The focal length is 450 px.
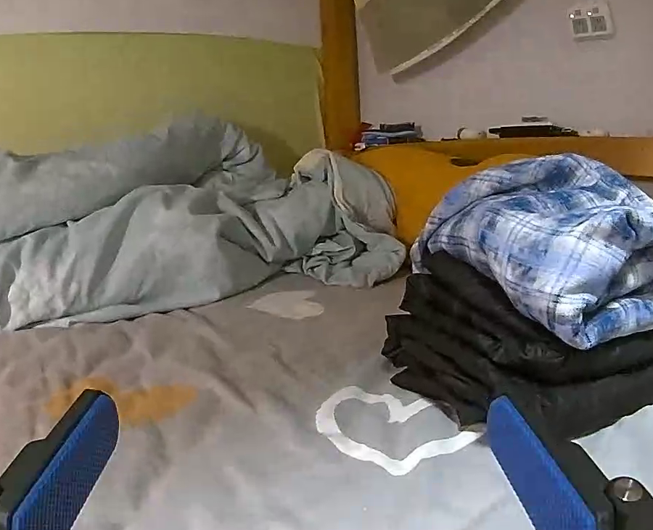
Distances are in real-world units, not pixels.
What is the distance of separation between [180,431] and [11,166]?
0.516 meters

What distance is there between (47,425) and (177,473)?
0.140 m

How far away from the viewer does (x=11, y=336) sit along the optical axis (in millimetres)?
450

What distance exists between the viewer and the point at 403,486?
234 millimetres

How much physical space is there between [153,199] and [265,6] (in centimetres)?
79.1

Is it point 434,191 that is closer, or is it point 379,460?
point 379,460

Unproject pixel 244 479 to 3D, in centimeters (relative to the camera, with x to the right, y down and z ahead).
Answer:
(-4.8, 12.9, 24.3)

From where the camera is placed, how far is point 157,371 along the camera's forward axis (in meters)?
0.400

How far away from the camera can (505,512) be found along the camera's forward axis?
0.201m

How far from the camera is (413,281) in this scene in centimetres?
37.1

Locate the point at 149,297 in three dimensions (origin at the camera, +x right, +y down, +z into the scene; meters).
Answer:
(-0.247, 0.046, 0.589)

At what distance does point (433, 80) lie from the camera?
1071 millimetres

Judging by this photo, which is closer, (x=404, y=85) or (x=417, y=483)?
(x=417, y=483)

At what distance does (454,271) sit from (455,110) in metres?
0.840

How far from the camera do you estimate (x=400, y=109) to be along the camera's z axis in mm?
1168

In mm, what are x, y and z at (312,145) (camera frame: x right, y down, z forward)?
(-39, -346, 1261)

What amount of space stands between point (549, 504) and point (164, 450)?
0.853ft

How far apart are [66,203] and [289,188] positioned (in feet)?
1.462

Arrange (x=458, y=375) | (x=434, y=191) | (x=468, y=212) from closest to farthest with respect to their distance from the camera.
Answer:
(x=458, y=375) < (x=468, y=212) < (x=434, y=191)

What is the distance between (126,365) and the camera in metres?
0.413

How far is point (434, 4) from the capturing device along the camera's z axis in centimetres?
93.9

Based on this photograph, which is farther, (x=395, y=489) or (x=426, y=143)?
(x=426, y=143)

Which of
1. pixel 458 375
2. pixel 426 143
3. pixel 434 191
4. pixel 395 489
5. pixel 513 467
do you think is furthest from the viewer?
pixel 426 143
